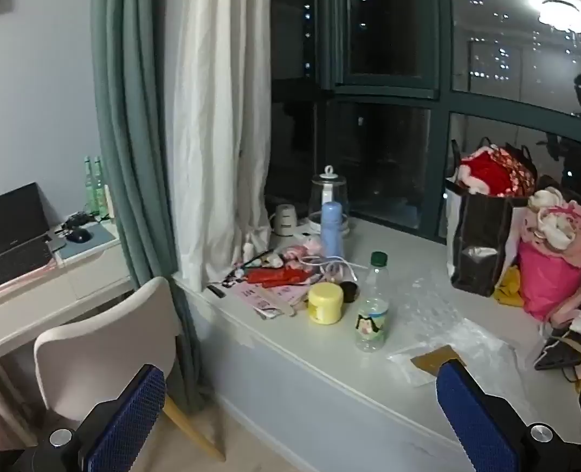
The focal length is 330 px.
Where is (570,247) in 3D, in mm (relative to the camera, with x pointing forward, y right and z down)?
(633, 715, 6)

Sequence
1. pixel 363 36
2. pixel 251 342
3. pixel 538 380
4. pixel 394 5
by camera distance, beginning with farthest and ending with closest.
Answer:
pixel 363 36 > pixel 394 5 > pixel 251 342 > pixel 538 380

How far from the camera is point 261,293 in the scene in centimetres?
89.2

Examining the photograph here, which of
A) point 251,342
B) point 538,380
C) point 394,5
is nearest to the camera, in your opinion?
point 538,380

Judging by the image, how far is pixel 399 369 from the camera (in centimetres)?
62.7

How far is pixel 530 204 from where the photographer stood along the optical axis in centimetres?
76.9

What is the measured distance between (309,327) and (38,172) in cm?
115.4

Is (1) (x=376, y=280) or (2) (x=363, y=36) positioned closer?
(1) (x=376, y=280)

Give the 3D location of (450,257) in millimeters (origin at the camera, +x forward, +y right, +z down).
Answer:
(951, 494, 57)

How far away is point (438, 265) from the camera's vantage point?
1.04 metres

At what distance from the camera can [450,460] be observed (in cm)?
48.2

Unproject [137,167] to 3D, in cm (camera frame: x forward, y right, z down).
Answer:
(81.8, -40.8, -19.1)

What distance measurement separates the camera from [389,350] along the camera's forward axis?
682mm

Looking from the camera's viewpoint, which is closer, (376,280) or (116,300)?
(376,280)

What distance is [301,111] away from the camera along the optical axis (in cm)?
137.5

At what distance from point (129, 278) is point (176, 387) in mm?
444

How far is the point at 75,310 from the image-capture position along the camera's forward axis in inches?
33.48

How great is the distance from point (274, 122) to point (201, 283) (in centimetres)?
77.7

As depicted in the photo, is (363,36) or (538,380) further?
(363,36)

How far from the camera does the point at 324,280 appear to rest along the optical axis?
35.89 inches

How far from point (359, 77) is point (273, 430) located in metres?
1.34

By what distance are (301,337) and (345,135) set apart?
3.064 ft

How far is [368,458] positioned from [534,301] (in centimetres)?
62.2
